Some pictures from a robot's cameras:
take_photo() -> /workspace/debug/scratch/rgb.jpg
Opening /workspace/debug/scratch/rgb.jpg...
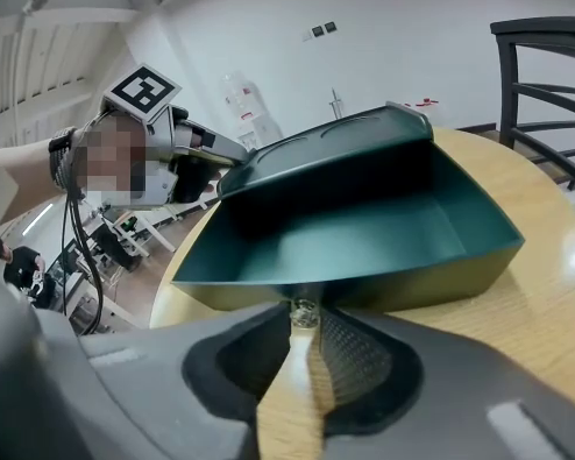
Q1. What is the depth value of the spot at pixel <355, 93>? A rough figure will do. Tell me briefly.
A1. 1.3 m.

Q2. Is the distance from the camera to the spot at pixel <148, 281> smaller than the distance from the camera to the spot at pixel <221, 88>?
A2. no

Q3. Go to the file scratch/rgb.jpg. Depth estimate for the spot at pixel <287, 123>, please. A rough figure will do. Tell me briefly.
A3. Close to 1.6 m.

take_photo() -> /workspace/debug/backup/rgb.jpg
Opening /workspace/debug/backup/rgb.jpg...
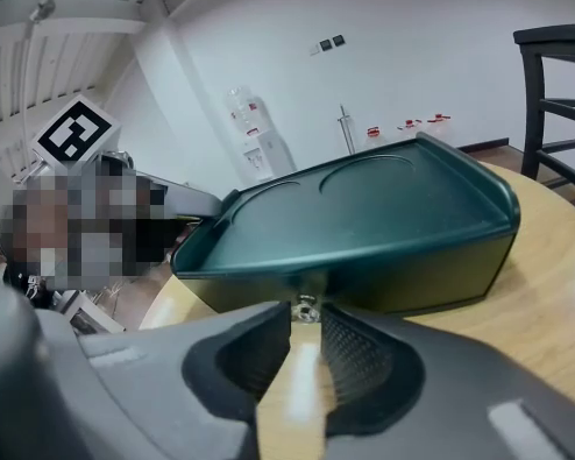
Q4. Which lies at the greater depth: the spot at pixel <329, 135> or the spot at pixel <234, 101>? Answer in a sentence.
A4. I think the spot at pixel <329, 135>.

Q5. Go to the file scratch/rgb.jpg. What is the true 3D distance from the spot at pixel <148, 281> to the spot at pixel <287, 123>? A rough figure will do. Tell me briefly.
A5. Approximately 2.4 m.

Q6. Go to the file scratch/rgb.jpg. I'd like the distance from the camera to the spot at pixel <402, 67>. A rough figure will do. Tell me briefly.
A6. Around 1.0 m.

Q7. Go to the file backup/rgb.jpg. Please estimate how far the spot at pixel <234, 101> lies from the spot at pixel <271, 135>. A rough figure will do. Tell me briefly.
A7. Estimated: 0.4 m.

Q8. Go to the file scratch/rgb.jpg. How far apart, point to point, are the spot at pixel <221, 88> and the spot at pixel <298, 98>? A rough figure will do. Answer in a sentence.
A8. The distance is about 0.7 m.

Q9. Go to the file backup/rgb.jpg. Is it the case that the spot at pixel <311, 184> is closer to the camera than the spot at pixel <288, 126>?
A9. yes

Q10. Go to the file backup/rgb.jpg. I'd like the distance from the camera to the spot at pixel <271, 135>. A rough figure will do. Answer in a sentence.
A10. The spot at pixel <271, 135> sits about 1.5 m away.

